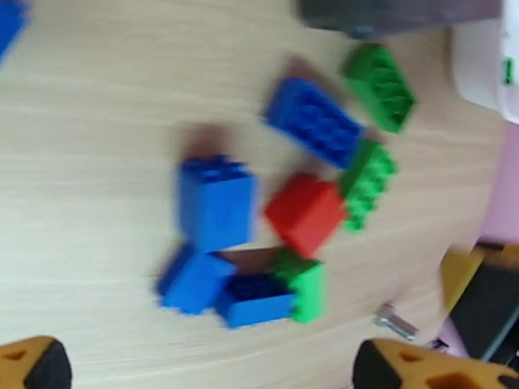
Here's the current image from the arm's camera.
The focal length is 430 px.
**If a robot used the blue brick near x=217, y=188's position as its estimate of where the red lego near x=307, y=211 is, which way would that estimate be off in the image, left or right?**
Left.

**If a flashlight at the red lego near x=307, y=211 were aimed straight at the blue brick near x=217, y=188, which way across the photo would its beam point, left or right?**
Left.

**Would the green lego near x=374, y=77 have to move rightward in the picture to reach its centre?**
No.

**Starting a slow downward pan at the top of the picture, which would a viewer see before the other: the green lego near x=374, y=77 or the red lego near x=307, y=211?**
The green lego.

